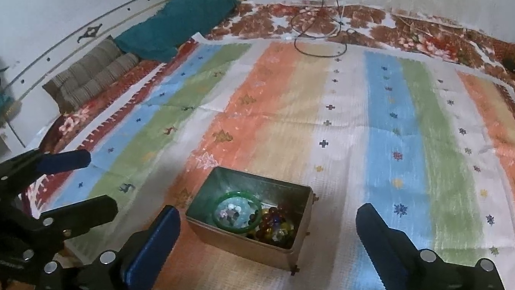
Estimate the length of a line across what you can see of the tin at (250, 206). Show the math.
True size ~ 11.0 cm
Edge pixels: (238, 256), (258, 175)
Size in pixels = sqrt((258 - 238)**2 + (256 - 175)**2) = 83 px
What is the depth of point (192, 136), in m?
0.46
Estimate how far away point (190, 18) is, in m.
0.85
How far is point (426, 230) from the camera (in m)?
0.28
